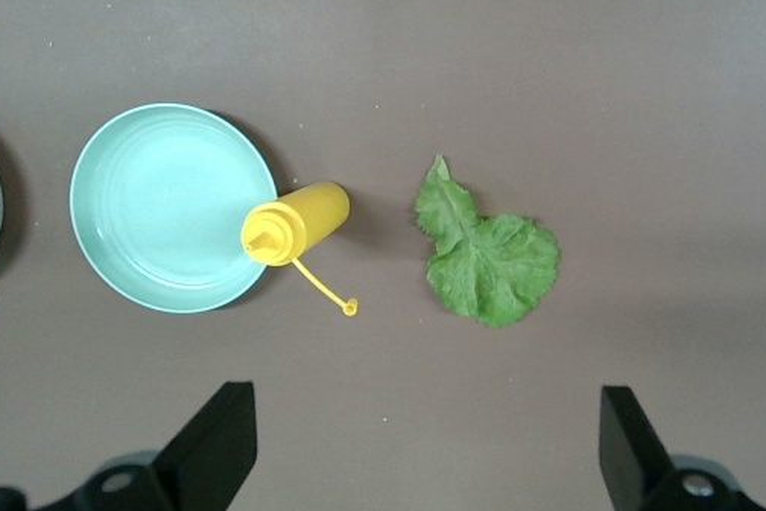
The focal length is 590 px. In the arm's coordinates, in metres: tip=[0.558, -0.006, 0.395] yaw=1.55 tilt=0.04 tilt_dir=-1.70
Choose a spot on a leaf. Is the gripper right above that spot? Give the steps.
Leaf: pixel (493, 266)
Spot straight below the gripper: (473, 202)
Offset right in the image ≈ 0.018 m
Offset up in the image ≈ -0.062 m
Image right, in the arm's axes = (cos(yaw), sin(yaw)) = (cos(1.55), sin(1.55)) = (0.021, 1.000)
Image up, in the arm's axes = (-sin(yaw), cos(yaw)) = (-1.000, 0.021)
Move = offset right × image right + offset up × image up = 0.018 × (0.021, 1.000) + (-0.062) × (-1.000, 0.021) = (0.062, 0.017) m
Goal = tip + move = (0.558, -0.006) + (0.062, 0.017) = (0.620, 0.011) m
Length of the move = √(0.062² + 0.017²) = 0.064 m
Lined up (within 0.02 m)? 0.064 ≥ 0.02, so no
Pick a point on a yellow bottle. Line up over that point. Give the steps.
Yellow bottle: pixel (283, 227)
Spot straight below the gripper: (473, 202)
Offset right in the image ≈ -0.130 m
Offset up in the image ≈ 0.003 m
Image right, in the arm's axes = (cos(yaw), sin(yaw)) = (cos(1.55), sin(1.55)) = (0.021, 1.000)
Image up, in the arm's axes = (-sin(yaw), cos(yaw)) = (-1.000, 0.021)
Move = offset right × image right + offset up × image up = -0.130 × (0.021, 1.000) + 0.003 × (-1.000, 0.021) = (-0.006, -0.130) m
Goal = tip + move = (0.558, -0.006) + (-0.006, -0.130) = (0.552, -0.136) m
Length of the move = √((-0.006)² + (-0.130)²) = 0.130 m
Lined up before the move (within 0.02 m)? 0.130 ≥ 0.02, so no
